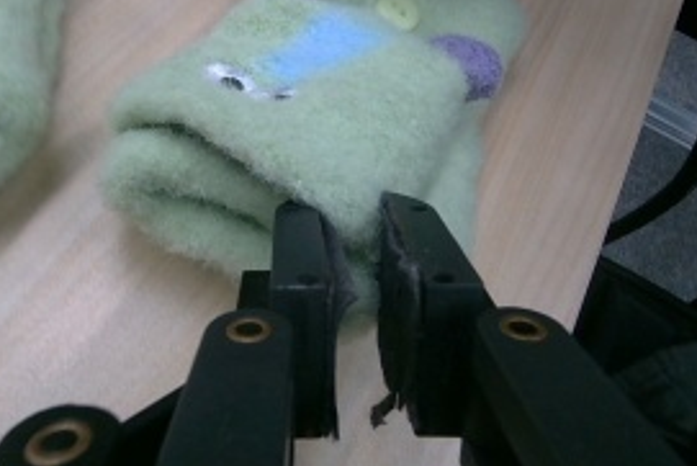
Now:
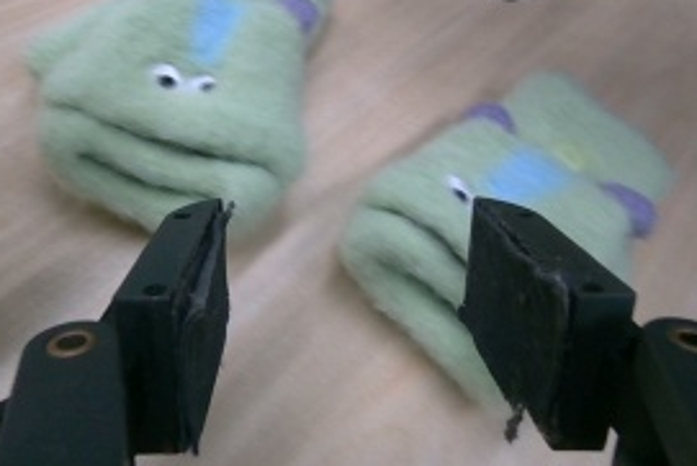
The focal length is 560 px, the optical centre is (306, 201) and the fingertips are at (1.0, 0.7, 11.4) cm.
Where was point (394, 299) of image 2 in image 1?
[188, 232]
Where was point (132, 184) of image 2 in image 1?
out of view
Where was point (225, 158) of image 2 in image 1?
out of view
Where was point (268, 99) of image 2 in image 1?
out of view
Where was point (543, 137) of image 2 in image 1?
out of view
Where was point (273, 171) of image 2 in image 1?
out of view
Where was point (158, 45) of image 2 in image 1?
out of view
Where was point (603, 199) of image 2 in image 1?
[429, 54]
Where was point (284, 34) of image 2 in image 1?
out of view
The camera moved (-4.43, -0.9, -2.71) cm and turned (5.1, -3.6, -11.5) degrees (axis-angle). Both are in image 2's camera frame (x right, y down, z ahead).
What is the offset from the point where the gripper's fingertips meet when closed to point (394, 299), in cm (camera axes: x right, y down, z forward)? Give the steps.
Match in image 1: (188, 232)
Lens distortion: small
Without the rotation = (188, 232) rotated by (-5.1, 3.6, 11.5) degrees = (215, 261)
Disparity in x = 215 - 394 = -179 px
Pixels from centre = 215 - 306 = -91 px
Depth = (focal length * move right - pixels from centre * move ahead) / disparity = (560 * (-4.43) - (-91) * (-2.71)) / (-179) = (-2480.8 - 246.61) / (-179) = -2727.41 / (-179) = 15.2 cm
Right of the camera = (x - centre x) * depth / focal length = (394 - 306) * 15.2 / 560 = 2.4 cm
Down from the camera = (y - centre y) * depth / focal length = (299 - 201) * 15.2 / 560 = 2.7 cm
From the fingertips = (right, down, depth) - fingertips = (2.4, 2.7, 15.2) - (1.0, 0.7, 11.4) = (1.4, 2.0, 3.8) cm
Between the fingers? no
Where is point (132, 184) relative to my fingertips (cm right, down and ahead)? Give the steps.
Match in image 1: out of view, so can't triangulate
Depth ~ 14.3 cm
Right of the camera = (x - centre x) * depth / focal length = (132 - 306) * 14.3 / 560 = -4.4 cm
Down from the camera = (y - centre y) * depth / focal length = (184 - 201) * 14.3 / 560 = -0.4 cm
From the fingertips = (right, down, depth) - fingertips = (-4.4, -0.4, 14.3) - (1.0, 0.7, 11.4) = (-5.4, -1.1, 2.9) cm
Between the fingers? no
